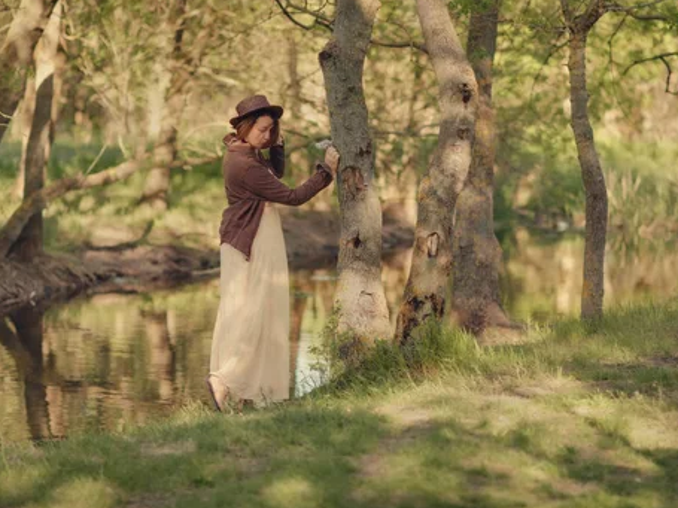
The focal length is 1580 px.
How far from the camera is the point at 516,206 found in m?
46.2

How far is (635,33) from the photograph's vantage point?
25427 millimetres

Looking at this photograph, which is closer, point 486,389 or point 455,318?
point 486,389

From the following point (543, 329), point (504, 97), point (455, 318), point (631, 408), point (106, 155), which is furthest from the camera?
point (106, 155)

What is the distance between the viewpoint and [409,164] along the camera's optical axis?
32408 mm

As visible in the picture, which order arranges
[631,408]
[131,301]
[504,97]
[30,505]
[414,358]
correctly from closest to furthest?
[30,505] < [631,408] < [414,358] < [131,301] < [504,97]

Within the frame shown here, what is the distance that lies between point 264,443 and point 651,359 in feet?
13.5

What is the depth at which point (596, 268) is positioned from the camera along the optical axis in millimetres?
14165

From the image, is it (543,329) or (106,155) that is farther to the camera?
(106,155)

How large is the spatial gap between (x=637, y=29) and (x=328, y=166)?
12.1 meters

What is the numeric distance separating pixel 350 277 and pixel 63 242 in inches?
707

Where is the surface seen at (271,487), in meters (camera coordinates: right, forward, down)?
(-0.33, 7.72, 1.14)

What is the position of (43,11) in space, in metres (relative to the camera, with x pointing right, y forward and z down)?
(-4.21, 22.58, -3.46)

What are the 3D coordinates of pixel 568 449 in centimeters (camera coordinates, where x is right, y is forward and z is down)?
(122, 839, 104)

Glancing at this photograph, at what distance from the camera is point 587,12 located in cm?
1362

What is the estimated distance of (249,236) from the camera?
11.3 m

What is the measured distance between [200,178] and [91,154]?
332cm

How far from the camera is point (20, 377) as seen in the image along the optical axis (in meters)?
17.2

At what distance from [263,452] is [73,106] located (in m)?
35.2

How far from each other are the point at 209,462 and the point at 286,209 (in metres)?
28.0

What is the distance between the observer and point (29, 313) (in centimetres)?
2359

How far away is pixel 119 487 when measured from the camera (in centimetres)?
793

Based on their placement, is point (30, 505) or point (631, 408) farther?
point (631, 408)
